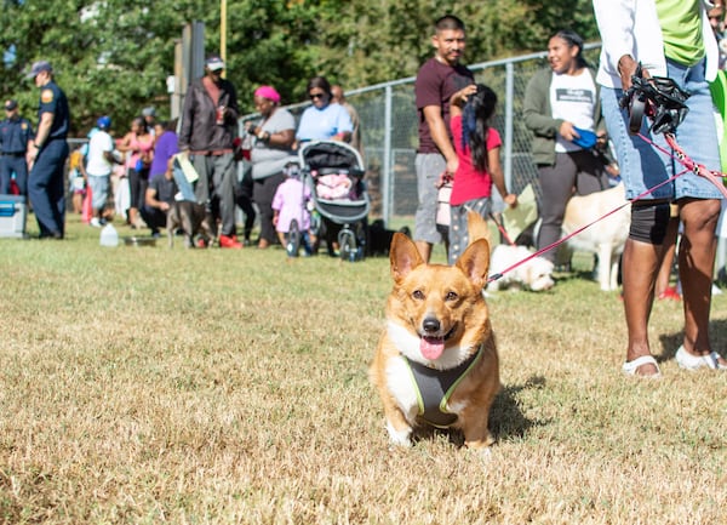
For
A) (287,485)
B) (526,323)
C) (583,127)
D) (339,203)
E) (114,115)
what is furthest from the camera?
(114,115)

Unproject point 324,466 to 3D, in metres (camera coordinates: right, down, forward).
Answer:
(-0.13, 0.67, 3.06)

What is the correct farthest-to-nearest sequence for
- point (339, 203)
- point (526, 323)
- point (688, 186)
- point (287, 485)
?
point (339, 203), point (526, 323), point (688, 186), point (287, 485)

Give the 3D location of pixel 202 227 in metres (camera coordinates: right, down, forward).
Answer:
(-2.18, -0.48, 12.60)

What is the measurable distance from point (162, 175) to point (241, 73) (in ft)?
55.8

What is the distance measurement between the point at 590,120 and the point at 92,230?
1082cm

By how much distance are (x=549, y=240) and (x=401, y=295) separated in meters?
5.60

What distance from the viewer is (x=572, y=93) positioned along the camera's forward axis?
8500 millimetres

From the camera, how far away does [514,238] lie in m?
9.90

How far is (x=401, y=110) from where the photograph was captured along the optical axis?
44.6 feet

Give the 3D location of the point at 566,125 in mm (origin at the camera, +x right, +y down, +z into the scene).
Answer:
(1799, -1214, 8219)

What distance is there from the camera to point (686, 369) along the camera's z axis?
4934 mm

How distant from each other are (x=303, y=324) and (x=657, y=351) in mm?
2210

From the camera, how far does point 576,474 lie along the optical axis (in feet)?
10.1

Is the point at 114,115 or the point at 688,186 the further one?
the point at 114,115

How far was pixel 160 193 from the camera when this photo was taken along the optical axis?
48.3ft

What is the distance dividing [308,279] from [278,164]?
4041 millimetres

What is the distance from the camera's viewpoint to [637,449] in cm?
350

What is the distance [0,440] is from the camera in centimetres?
321

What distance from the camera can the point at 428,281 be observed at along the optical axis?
3.40 metres

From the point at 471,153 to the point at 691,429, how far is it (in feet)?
12.3

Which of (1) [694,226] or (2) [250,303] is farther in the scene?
(2) [250,303]
